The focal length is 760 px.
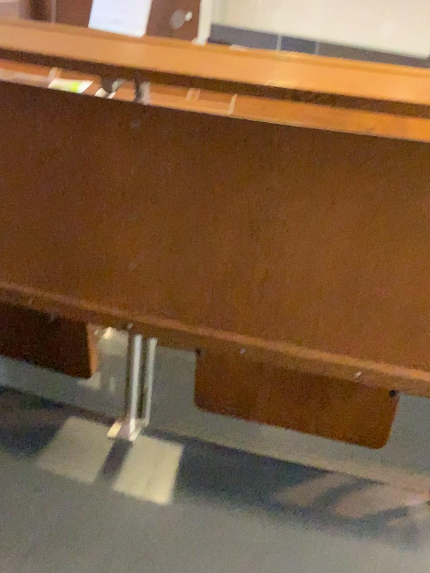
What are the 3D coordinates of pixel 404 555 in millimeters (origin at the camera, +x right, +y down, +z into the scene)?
(338, 483, 1363)

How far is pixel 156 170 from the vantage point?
128 cm

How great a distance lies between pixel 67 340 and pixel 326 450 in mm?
701

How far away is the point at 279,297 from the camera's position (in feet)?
4.39

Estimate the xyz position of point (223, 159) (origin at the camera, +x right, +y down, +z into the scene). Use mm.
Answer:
(13, -205, 1235)

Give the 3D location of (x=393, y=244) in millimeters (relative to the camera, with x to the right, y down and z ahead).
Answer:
(289, -68, 1253)

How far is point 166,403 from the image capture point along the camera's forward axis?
87.2 inches

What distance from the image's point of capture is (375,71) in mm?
1068

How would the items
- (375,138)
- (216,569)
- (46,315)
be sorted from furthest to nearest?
(46,315) → (216,569) → (375,138)

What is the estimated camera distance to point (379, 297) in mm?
1299

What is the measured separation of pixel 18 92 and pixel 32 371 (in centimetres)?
97

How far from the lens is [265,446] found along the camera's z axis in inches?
70.5

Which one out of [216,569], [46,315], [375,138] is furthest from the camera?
[46,315]

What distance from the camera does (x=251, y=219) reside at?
1282 mm

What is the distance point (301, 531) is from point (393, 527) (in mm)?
179

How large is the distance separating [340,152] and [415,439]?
45.7 inches

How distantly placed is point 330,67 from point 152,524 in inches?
32.8

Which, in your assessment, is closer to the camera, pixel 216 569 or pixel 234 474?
pixel 216 569

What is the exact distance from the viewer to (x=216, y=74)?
1069mm

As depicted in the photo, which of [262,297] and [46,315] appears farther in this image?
[46,315]

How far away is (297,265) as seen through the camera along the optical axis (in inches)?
51.3

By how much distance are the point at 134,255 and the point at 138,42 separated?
1.26ft

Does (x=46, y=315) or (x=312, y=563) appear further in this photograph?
(x=46, y=315)
